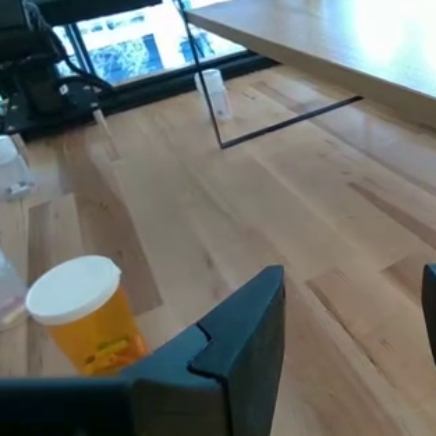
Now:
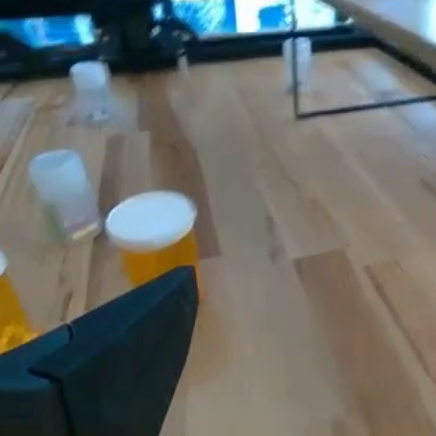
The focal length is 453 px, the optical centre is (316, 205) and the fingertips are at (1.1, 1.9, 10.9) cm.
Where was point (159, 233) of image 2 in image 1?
[84, 301]
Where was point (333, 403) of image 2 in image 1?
[294, 426]
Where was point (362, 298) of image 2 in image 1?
[309, 314]
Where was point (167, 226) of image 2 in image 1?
[93, 291]
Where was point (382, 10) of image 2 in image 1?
[269, 31]
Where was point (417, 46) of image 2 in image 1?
[304, 61]
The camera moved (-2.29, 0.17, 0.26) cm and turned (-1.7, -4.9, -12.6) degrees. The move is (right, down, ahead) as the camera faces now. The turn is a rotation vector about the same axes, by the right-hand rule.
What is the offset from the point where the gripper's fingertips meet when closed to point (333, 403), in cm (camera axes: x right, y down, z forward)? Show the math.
Same point in image 1: (294, 426)
Lens distortion: small
Without the rotation = (294, 426) rotated by (1.7, 4.9, 12.6) degrees = (287, 403)
Parallax in x = 287 − 333 = -46 px
Pixels from centre = 287 − 316 = -29 px
Depth = (focal length × move right − pixels from centre × move ahead) ÷ parallax = (453 × (-2.29) − (-29) × 0.26) ÷ (-46) = (-1037.37 − (-7.54)) ÷ (-46) = -1029.83 ÷ (-46) = 22.4 cm
Right of the camera = (x − centre x) × depth ÷ focal length = (333 − 316) × 22.4 ÷ 453 = 0.8 cm
Down from the camera = (y − centre y) × depth ÷ focal length = (403 − 205) × 22.4 ÷ 453 = 9.8 cm
Offset = (right, down, depth) − fingertips = (0.8, 9.8, 22.4) − (1.1, 1.9, 10.9) = (-0.3, 7.9, 11.5) cm
Is that point where the fingertips would close? no
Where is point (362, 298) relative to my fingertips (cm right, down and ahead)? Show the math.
Same point in image 1: (309, 314)
Lens distortion: small
Without the rotation = (309, 314) rotated by (1.7, 4.9, 12.6) degrees = (325, 300)
Parallax in x = 325 − 362 = -37 px
Pixels from centre = 325 − 316 = 9 px
Depth = (focal length × move right − pixels from centre × move ahead) ÷ parallax = (453 × (-2.29) − 9 × 0.26) ÷ (-37) = (-1037.37 − 2.34) ÷ (-37) = -1039.71 ÷ (-37) = 28.1 cm
Right of the camera = (x − centre x) × depth ÷ focal length = (362 − 316) × 28.1 ÷ 453 = 2.9 cm
Down from the camera = (y − centre y) × depth ÷ focal length = (298 − 205) × 28.1 ÷ 453 = 5.8 cm
Offset = (right, down, depth) − fingertips = (2.9, 5.8, 28.1) − (1.1, 1.9, 10.9) = (1.8, 3.9, 17.2) cm
Is that point where the fingertips would close? no
